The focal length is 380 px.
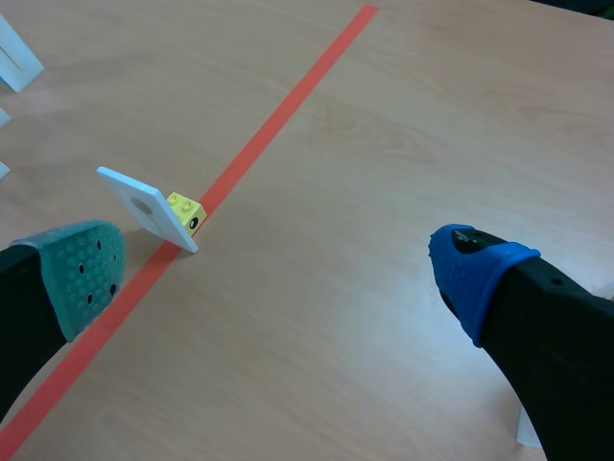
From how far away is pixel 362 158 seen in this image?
1.225 ft

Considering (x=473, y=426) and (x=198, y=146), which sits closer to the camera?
(x=473, y=426)

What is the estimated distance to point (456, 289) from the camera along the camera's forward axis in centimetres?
9.9

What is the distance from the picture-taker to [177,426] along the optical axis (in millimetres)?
271

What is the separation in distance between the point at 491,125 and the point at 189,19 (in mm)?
404

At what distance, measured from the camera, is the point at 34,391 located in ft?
0.941

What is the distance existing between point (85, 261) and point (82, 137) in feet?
1.264

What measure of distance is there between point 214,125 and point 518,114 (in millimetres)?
322

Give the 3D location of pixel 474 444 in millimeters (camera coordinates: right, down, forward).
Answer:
(112, 149, 257)

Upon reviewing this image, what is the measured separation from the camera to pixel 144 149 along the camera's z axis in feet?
1.292

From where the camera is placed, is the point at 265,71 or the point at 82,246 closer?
the point at 82,246

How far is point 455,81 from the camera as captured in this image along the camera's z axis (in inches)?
16.41

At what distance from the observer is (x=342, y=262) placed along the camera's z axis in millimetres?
324

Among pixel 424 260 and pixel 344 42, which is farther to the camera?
pixel 344 42

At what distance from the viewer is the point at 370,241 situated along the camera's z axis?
332mm

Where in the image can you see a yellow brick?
(184,212)

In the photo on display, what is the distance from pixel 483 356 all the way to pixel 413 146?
0.205 m

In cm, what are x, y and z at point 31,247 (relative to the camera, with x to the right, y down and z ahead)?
(-6.1, 0.4, 8.1)
